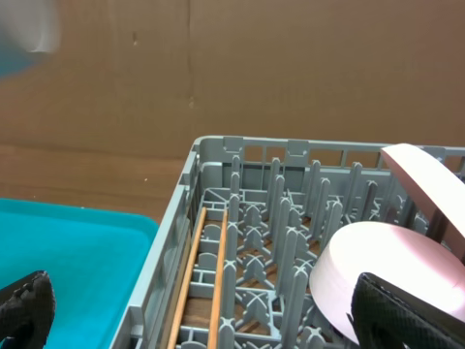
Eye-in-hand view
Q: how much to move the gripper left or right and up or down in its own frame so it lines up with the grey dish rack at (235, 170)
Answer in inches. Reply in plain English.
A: It's 2.0 in to the right and 4.9 in down in the gripper's frame.
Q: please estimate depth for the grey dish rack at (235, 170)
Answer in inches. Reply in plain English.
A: Looks like 18.9 in.
